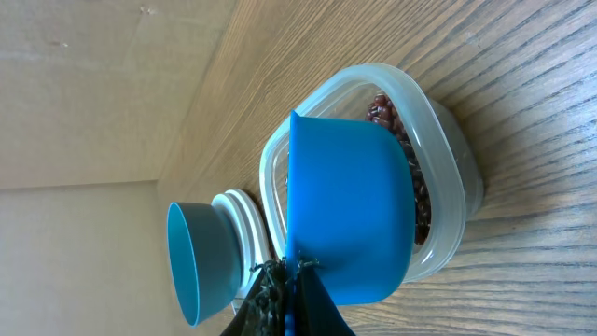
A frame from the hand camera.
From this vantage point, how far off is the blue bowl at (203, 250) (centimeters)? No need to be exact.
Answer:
36
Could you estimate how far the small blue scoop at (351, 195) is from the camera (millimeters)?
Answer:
105
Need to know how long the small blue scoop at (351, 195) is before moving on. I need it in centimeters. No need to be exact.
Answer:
7
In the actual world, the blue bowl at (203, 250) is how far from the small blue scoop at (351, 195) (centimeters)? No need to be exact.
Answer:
30
